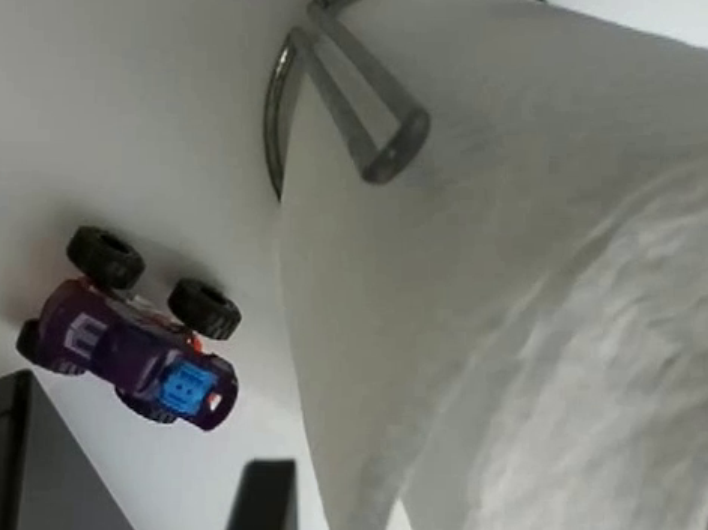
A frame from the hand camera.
From where the picture was taken, pixel 214,57 is about 40.8 centimeters away.
From where the picture was taken, pixel 612,329 is about 14.7 centimeters away.
From where the picture was taken, pixel 84,216 is about 41.8 centimeters away.
From where the picture was taken, pixel 89,413 is about 43.5 centimeters away.
From where the picture was taken, pixel 68,394 is about 43.0 centimeters away.
